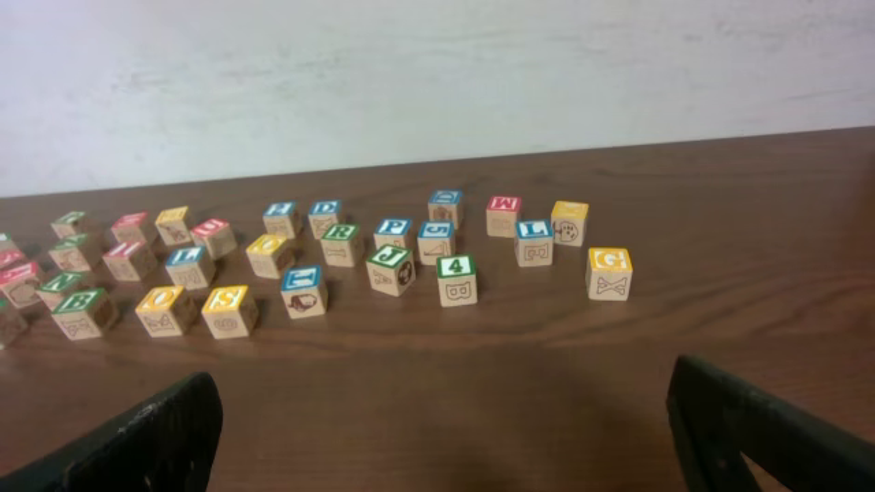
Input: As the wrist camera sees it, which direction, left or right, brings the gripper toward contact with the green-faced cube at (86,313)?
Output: left
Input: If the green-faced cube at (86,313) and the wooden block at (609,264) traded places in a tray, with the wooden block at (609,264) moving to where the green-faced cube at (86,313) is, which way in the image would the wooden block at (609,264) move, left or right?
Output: left
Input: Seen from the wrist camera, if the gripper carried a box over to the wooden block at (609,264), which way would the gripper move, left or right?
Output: right
